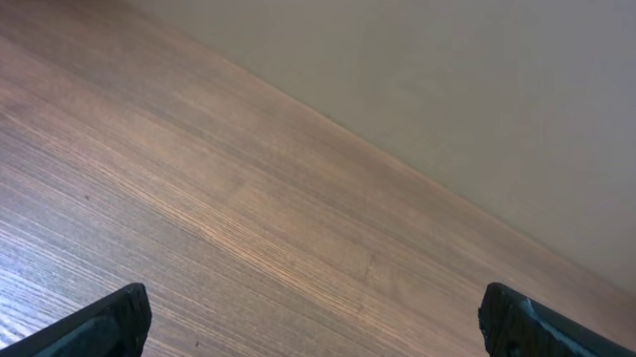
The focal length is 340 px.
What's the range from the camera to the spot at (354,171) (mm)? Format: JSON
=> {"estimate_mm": 520}
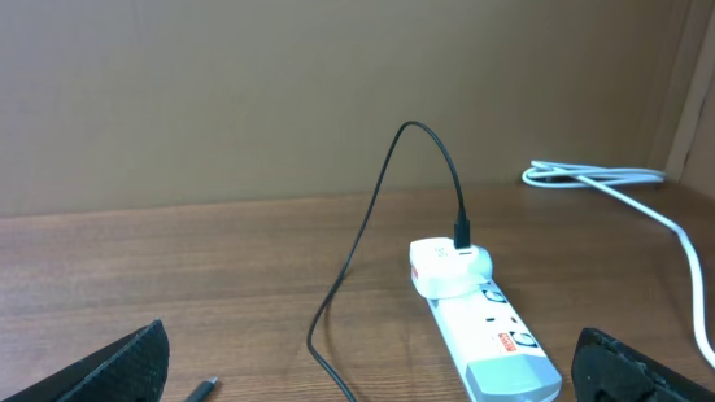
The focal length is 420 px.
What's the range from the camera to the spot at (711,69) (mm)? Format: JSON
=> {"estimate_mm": 564}
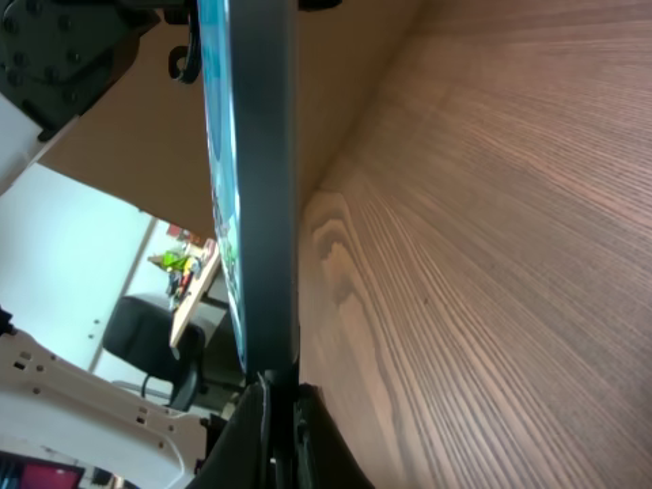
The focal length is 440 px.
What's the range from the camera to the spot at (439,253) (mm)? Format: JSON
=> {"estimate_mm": 460}
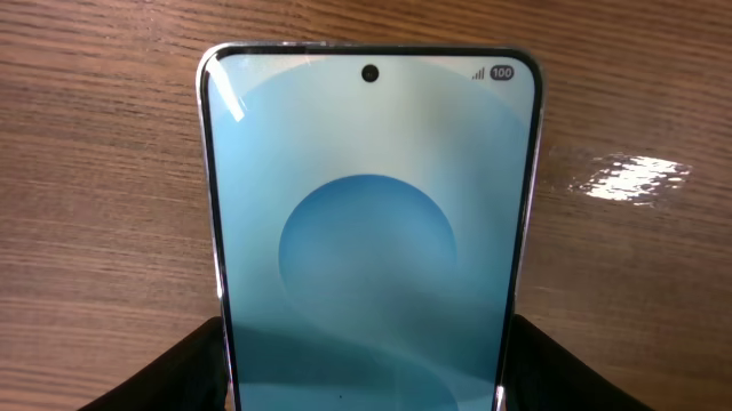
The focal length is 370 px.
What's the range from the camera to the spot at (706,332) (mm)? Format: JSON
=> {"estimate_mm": 160}
